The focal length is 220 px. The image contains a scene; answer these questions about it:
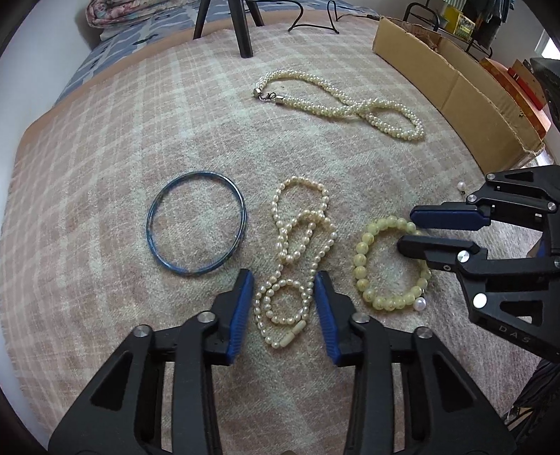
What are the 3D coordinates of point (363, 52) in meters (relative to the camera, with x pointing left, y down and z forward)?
(-0.120, -0.250, 0.220)

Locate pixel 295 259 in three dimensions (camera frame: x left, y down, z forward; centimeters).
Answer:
(-0.9, 1.7, 12.0)

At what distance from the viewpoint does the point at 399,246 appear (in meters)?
0.12

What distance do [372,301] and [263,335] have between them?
0.06m

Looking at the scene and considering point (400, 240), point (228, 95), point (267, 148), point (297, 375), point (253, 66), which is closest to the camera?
point (297, 375)

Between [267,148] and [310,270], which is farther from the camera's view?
[267,148]

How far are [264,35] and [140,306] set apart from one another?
36.1cm

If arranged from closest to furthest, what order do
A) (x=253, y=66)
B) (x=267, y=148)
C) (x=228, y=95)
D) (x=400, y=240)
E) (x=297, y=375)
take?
(x=297, y=375) < (x=400, y=240) < (x=267, y=148) < (x=228, y=95) < (x=253, y=66)

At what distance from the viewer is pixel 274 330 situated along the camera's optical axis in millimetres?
109

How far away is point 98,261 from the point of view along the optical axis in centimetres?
11.7

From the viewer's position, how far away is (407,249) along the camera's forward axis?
0.12 m

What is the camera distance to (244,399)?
94mm

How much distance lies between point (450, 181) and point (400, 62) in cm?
17.8

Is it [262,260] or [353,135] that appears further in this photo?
[353,135]

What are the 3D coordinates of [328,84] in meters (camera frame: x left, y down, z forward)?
(-0.046, -0.137, 0.174)

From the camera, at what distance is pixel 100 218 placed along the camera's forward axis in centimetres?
12.8

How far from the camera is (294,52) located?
206mm

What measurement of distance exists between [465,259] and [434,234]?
0.05 meters

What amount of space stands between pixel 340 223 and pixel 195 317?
9.5cm

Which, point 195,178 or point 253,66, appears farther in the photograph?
point 253,66

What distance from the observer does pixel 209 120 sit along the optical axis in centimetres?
15.9

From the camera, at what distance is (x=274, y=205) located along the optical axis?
0.13 metres
